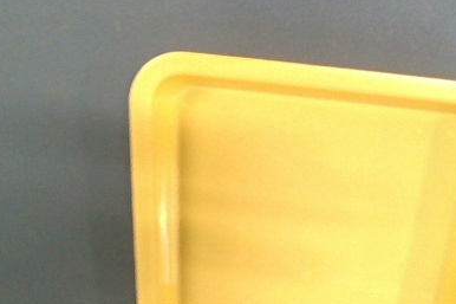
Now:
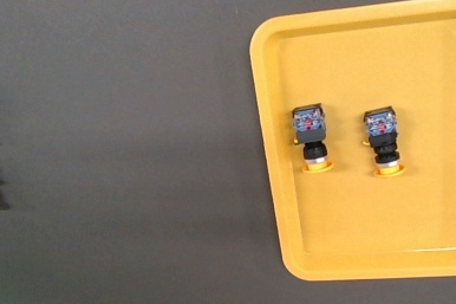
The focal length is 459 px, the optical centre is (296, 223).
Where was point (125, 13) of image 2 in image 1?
out of view
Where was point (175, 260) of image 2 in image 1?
out of view
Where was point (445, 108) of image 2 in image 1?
[413, 233]
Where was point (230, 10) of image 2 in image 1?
[108, 24]
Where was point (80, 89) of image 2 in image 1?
out of view
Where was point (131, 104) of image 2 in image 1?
out of view
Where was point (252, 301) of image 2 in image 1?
out of view
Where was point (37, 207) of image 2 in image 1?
out of view
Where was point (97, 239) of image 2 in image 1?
out of view
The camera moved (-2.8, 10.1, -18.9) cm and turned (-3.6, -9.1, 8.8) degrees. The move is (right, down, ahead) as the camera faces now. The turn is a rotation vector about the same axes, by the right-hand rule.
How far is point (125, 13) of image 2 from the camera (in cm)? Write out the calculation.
Match in image 1: out of view, so can't triangulate
Estimated depth ~ 53.4 cm
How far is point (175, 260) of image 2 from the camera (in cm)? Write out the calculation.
Match in image 1: out of view, so can't triangulate
Estimated depth ~ 67.8 cm
